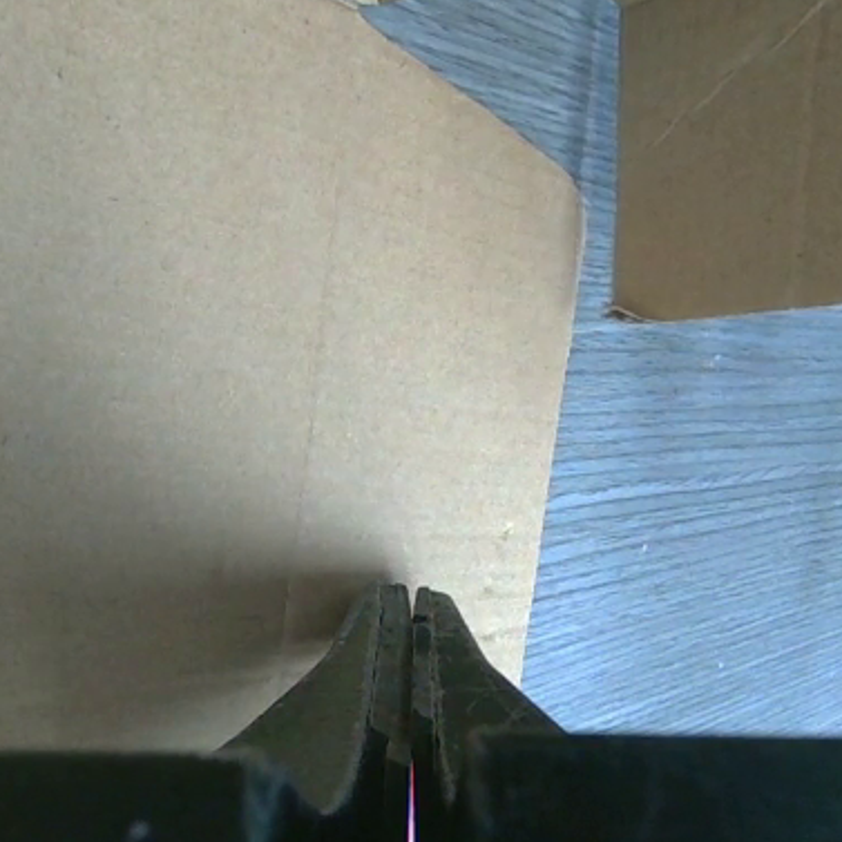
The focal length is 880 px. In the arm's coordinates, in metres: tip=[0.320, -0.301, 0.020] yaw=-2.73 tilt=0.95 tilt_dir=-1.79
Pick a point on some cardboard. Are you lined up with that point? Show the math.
Cardboard: at (144, 307)
Spot straight below the gripper: (385, 602)
Error right in the picture ~ -0.042 m
Error up in the picture ~ 0.050 m
Picture right, in the arm's axes = (cos(yaw), sin(yaw)) = (cos(-2.73), sin(-2.73)) = (-0.916, -0.400)
Picture up, in the arm's axes = (-sin(yaw), cos(yaw)) = (0.400, -0.916)
Move = error right * picture right + error up * picture up = -0.042 * (-0.916, -0.400) + 0.050 * (0.400, -0.916) = (0.058, -0.029) m
Goal = tip + move = (0.320, -0.301) + (0.058, -0.029) = (0.378, -0.330) m
Length of the move = sqrt(0.058**2 + (-0.029)**2) = 0.065 m
Lined up (within 0.02 m)? 0.065 >= 0.02, so no
